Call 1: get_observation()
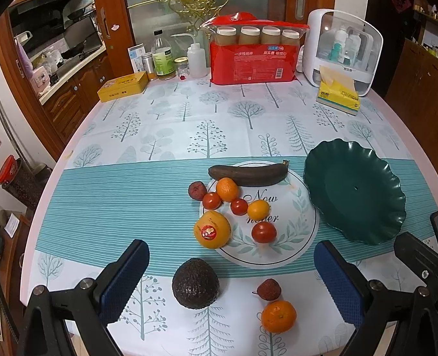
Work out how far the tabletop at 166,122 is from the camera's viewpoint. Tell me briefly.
Depth: 19.1 in.
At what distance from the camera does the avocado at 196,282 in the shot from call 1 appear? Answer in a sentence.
The avocado at 196,282 in the shot from call 1 sits about 8.0 in away.
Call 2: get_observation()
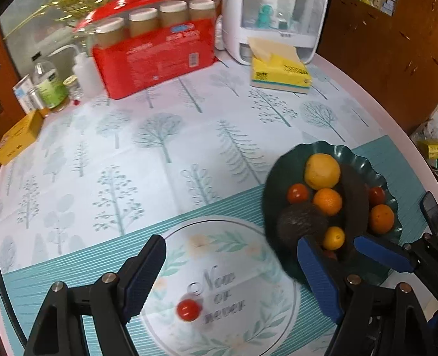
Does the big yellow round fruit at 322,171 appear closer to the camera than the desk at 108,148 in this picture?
Yes
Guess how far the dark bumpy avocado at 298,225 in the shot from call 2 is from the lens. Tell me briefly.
7.5 in.
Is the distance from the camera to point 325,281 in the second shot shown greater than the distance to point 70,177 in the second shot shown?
No
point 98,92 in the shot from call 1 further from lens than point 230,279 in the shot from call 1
Yes
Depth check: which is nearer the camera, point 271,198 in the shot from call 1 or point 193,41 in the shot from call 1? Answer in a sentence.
It's point 271,198 in the shot from call 1.
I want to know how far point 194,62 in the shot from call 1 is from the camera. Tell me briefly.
Approximately 23.5 in.
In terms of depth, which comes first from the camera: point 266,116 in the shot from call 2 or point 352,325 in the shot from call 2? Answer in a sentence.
The nearer one is point 352,325 in the shot from call 2.
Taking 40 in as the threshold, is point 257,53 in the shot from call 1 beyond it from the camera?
No
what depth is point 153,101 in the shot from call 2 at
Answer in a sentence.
Point 153,101 in the shot from call 2 sits about 15.3 in away.
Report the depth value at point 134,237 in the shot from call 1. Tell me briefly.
11.9 in, roughly.
